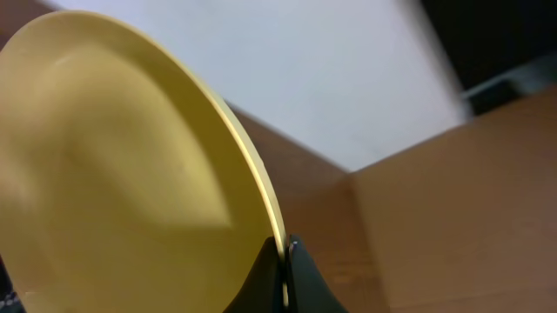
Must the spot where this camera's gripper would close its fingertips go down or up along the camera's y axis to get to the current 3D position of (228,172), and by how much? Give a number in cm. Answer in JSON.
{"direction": "up", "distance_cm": 2.8}

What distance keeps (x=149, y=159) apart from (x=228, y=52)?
0.399 meters

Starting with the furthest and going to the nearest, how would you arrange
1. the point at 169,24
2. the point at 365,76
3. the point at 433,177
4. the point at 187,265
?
1. the point at 433,177
2. the point at 365,76
3. the point at 169,24
4. the point at 187,265

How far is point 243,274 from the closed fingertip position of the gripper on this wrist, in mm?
27

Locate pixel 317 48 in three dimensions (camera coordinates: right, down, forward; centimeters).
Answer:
(7.4, -19.2, 50.4)

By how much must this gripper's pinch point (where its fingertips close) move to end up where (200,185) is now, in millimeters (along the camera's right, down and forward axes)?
(-31, -22, 24)

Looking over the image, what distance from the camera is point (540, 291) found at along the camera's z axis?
591 mm

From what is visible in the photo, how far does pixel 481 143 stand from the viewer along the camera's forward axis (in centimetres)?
74.4

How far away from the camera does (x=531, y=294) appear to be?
1.959 ft

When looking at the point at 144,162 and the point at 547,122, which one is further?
the point at 547,122

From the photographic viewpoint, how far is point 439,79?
2.055ft

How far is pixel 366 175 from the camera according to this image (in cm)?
94.2

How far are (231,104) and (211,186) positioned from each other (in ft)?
1.632

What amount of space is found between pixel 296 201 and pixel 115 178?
520 millimetres

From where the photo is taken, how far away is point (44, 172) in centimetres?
15.7

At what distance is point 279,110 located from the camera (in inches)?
24.91

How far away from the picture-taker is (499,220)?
66.8 cm

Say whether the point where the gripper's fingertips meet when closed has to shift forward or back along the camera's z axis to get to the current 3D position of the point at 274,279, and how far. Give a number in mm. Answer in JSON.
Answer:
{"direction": "back", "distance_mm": 29}

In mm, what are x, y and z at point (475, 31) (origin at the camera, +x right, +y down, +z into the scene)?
(382, -237, 535)

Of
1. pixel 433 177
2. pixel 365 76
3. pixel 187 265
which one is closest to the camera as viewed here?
pixel 187 265

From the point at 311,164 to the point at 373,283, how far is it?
354 mm

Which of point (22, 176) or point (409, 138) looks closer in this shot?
point (22, 176)

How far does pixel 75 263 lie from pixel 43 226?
1.17 inches

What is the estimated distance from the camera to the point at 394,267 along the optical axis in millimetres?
789

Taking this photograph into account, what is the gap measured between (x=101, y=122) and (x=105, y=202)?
4.1 cm

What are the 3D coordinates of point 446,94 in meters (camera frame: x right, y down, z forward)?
(0.409, -0.147, 0.674)

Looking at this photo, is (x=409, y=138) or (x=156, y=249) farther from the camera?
(x=409, y=138)
